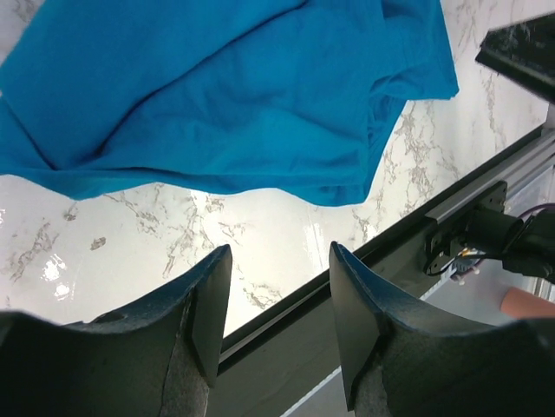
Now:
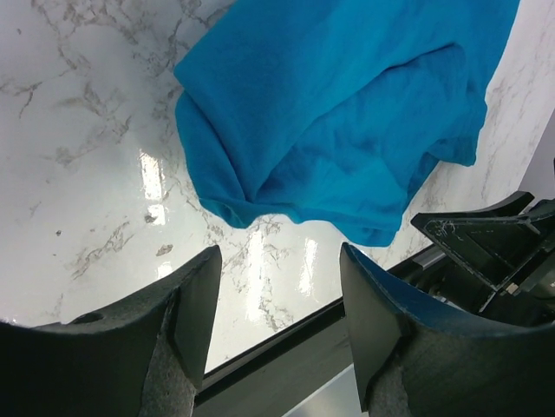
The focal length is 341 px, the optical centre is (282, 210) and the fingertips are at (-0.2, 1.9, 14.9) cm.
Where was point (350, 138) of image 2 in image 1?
[232, 95]
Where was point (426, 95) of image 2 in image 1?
[332, 33]
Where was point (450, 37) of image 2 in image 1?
out of view
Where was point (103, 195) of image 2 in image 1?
[13, 203]
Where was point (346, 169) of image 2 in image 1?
[227, 127]
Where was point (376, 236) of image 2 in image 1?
[341, 194]
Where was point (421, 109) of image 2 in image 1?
[330, 49]
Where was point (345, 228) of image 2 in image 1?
[300, 192]
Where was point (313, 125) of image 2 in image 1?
[164, 90]
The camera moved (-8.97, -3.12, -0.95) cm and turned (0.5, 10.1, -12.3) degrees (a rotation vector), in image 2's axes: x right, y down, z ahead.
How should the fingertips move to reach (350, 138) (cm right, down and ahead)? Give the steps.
Match in image 1: (232, 95)
Lens distortion: small
With the camera's turn undone = (232, 95) rotated by (-0.5, -10.1, 12.3) degrees = (196, 79)
Shift in x = 196 - 350 = -154 px
Pixels from centre = 196 - 282 = -86 px
Depth = (focal length × move right - pixels from centre × move ahead) / shift = (341 × (-8.97) - (-86) × (-0.95)) / (-154) = (-3058.77 - 81.7) / (-154) = -3140.47 / (-154) = 20.4 cm
Right of the camera = (x - centre x) × depth / focal length = (350 - 282) × 20.4 / 341 = 4.1 cm
Down from the camera = (y - centre y) × depth / focal length = (138 - 210) × 20.4 / 341 = -4.3 cm
From the fingertips = (right, down, depth) - fingertips = (4.1, -4.3, 20.4) - (-0.2, 1.9, 14.9) = (4.3, -6.2, 5.5) cm
If I closed now, would that point be between the fingertips? no
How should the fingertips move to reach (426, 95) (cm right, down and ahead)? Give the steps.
Match in image 1: (332, 33)
Lens distortion: small
With the camera's turn undone = (332, 33) rotated by (-0.5, -10.1, 12.3) degrees = (307, 48)
Shift in x = 307 - 426 = -119 px
Pixels from centre = 307 - 282 = 25 px
Depth = (focal length × move right - pixels from centre × move ahead) / shift = (341 × (-8.97) - 25 × (-0.95)) / (-119) = (-3058.77 - (-23.75)) / (-119) = -3035.02 / (-119) = 25.5 cm
Right of the camera = (x - centre x) × depth / focal length = (426 - 282) × 25.5 / 341 = 10.8 cm
Down from the camera = (y - centre y) × depth / focal length = (95 - 210) × 25.5 / 341 = -8.6 cm
From the fingertips = (right, down, depth) - fingertips = (10.8, -8.6, 25.5) - (-0.2, 1.9, 14.9) = (11.0, -10.5, 10.6) cm
If I closed now, would that point be between the fingertips? no
